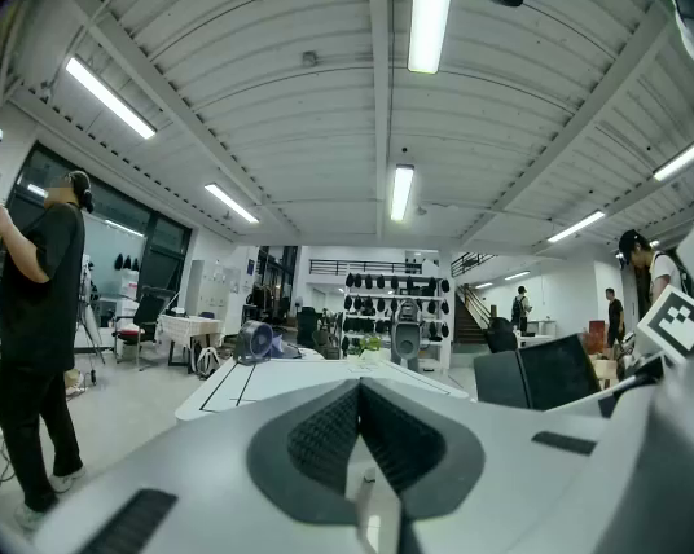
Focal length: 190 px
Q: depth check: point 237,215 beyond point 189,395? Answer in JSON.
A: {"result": true}
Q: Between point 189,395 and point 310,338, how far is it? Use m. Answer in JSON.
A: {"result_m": 2.26}
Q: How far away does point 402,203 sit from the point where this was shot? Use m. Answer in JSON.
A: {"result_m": 2.48}
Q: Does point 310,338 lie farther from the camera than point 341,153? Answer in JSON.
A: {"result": true}
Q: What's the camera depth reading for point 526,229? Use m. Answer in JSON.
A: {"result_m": 3.08}
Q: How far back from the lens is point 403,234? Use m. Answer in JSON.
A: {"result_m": 4.27}
